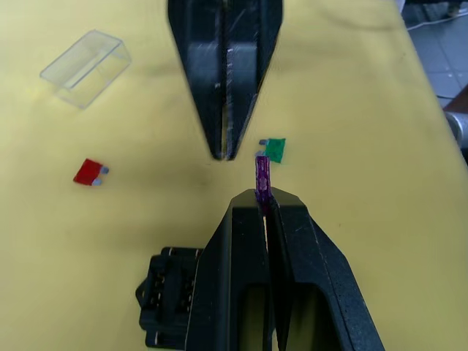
Query: I need the actual distance from the purple fuse at column 262, row 176 to the red fuse at column 91, row 172, not the on-screen one. [centimeters] Just the number.
Result: 16
Query: Does the red fuse at column 91, row 172 measure wider than 3 cm across?
Result: No.
Query: Let me know the depth of the purple fuse at column 262, row 176. [centimeters] Just the number.
Result: 9
Query: Compute the depth of the red fuse at column 91, row 172 in camera coordinates. [centimeters] Just the number.
Result: 20
